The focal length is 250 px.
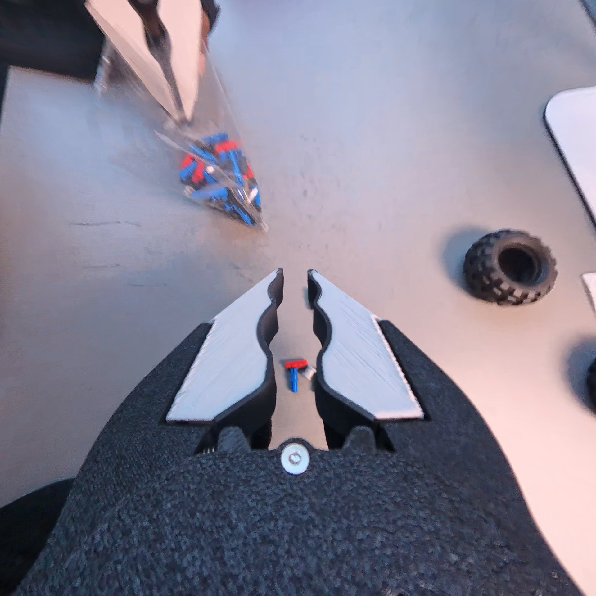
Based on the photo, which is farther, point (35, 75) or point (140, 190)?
point (35, 75)

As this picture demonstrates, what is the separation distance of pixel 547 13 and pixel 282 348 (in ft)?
1.428

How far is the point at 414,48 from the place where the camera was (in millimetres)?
247

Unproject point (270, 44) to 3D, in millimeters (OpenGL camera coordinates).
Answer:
(-27, 250, -247)

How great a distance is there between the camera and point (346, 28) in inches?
9.95

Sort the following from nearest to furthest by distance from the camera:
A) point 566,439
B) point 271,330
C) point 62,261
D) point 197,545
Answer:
point 197,545 < point 271,330 < point 566,439 < point 62,261

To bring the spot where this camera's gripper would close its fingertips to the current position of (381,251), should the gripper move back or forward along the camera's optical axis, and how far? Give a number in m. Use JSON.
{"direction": "forward", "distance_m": 0.046}

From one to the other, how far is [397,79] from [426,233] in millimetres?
161

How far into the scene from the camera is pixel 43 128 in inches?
8.66

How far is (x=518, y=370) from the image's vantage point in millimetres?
178

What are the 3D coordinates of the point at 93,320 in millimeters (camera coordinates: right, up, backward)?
(-150, -17, -183)

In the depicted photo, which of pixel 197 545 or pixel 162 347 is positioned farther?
pixel 162 347

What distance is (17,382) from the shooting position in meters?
0.172

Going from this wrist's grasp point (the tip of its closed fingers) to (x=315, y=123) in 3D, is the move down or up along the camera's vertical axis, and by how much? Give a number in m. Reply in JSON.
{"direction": "up", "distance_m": 0.144}

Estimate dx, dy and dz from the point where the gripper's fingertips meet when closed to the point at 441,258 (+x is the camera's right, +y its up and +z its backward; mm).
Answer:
(113, 17, -45)

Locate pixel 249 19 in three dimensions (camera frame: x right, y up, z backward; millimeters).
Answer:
(-49, 283, -254)

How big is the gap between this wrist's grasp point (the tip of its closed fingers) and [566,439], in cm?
21.1

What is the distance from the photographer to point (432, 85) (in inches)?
9.33

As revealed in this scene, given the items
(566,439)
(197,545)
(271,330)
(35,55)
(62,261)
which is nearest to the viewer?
(197,545)

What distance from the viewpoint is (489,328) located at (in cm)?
18.5

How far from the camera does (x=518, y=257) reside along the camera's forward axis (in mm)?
182

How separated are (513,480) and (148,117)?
0.320 meters

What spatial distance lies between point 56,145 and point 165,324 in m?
0.191

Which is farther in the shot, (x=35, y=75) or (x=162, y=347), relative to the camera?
(x=35, y=75)

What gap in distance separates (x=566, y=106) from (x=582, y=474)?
30.3 centimetres

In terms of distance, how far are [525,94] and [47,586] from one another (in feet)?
1.307

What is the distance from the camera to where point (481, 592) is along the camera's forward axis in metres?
0.037
